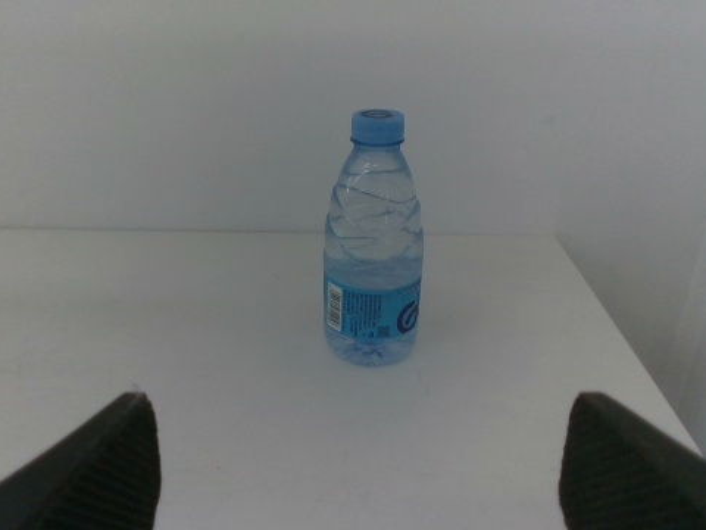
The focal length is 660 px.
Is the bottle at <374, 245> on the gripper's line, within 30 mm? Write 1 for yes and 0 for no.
0

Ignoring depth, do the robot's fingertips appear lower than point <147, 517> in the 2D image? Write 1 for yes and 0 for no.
0

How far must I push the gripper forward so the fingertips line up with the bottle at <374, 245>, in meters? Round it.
0.29

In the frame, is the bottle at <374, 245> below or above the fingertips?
above

